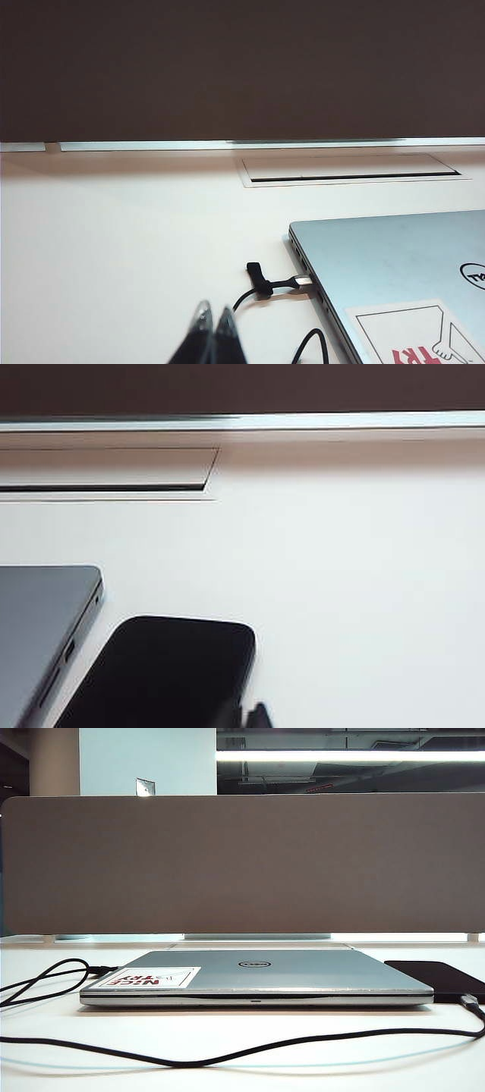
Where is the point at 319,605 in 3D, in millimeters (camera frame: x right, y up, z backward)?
(49, -37, -383)

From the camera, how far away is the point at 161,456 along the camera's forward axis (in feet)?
1.98

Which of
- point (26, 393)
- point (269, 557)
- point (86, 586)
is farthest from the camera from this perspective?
point (26, 393)

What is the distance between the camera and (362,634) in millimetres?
356

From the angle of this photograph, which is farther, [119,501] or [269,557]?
[119,501]

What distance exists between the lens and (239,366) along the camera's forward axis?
589mm

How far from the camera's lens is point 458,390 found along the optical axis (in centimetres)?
57.5

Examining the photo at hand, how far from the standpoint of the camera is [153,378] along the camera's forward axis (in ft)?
1.99

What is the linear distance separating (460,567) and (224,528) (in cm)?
18.0

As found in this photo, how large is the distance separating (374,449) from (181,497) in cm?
20.0

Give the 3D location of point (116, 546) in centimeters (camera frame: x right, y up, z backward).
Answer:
(-9.3, 0.0, -46.2)

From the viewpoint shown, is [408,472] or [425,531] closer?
[425,531]

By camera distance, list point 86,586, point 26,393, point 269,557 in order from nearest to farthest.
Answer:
point 86,586 → point 269,557 → point 26,393

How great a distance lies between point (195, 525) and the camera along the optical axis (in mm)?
481

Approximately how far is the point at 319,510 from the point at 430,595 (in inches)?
5.29

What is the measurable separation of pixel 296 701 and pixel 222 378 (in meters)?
0.38

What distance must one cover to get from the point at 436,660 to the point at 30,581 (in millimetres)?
250

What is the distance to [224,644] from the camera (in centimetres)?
34.0

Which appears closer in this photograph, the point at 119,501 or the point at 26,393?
the point at 119,501

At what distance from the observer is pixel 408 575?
40.1 centimetres

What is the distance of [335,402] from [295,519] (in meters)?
0.18

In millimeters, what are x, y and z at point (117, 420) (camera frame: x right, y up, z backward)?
(-137, 138, -671)

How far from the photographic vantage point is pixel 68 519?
50.2cm
